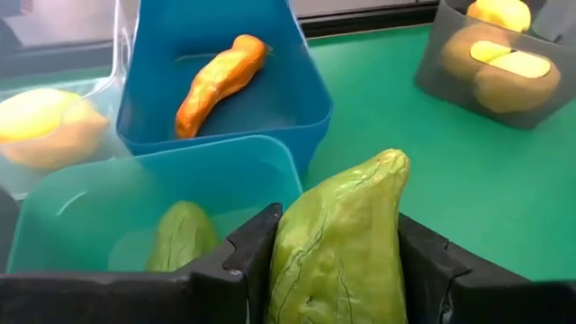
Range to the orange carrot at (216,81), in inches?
10.2

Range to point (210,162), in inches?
7.0

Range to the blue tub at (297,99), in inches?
10.6

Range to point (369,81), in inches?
12.7

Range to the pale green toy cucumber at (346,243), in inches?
2.8

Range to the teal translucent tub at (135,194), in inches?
7.0

